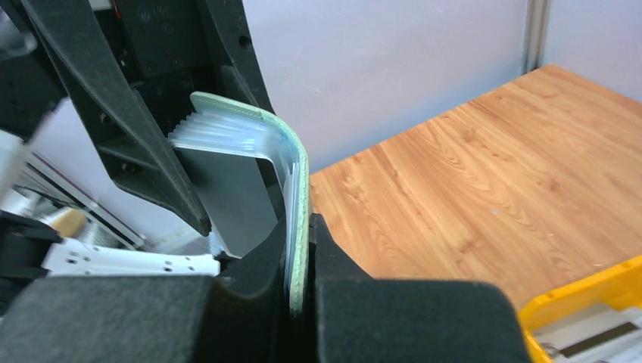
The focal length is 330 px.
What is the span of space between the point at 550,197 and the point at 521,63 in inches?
16.32

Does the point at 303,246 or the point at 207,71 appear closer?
the point at 303,246

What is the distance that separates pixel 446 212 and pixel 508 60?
44.7 centimetres

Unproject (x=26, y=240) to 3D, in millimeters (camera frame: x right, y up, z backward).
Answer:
(-318, -67, -351)

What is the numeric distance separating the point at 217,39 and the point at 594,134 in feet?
2.238

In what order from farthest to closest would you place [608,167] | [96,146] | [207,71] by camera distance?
[608,167] > [207,71] > [96,146]

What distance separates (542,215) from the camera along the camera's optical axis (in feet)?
1.678

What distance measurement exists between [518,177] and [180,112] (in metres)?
0.582

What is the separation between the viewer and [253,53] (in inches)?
7.04

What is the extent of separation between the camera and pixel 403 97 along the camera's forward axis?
2.430ft

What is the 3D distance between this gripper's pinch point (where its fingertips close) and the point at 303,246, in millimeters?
55

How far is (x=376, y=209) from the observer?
2.066ft

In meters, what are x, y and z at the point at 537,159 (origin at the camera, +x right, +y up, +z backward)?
(0.396, 0.036, -0.584)

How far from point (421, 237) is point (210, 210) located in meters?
0.463

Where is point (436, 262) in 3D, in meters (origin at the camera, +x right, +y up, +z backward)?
(0.189, -0.133, -0.518)

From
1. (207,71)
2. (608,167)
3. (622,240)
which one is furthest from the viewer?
(608,167)

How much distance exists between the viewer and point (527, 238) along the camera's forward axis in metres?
0.494

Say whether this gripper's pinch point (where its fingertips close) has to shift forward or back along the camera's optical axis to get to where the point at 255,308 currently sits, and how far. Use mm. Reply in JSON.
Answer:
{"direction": "back", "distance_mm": 103}

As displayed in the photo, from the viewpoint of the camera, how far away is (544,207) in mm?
518

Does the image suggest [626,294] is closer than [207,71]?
No

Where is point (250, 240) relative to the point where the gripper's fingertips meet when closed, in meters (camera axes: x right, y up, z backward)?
(-0.029, -0.013, -0.023)

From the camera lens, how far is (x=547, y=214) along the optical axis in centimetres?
50.9

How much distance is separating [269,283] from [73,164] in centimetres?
70.2

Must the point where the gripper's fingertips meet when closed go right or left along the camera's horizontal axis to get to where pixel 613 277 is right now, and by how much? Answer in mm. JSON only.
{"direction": "right", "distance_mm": 334}

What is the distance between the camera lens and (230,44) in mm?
172

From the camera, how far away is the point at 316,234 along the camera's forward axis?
11.5 cm

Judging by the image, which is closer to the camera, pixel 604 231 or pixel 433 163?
pixel 604 231
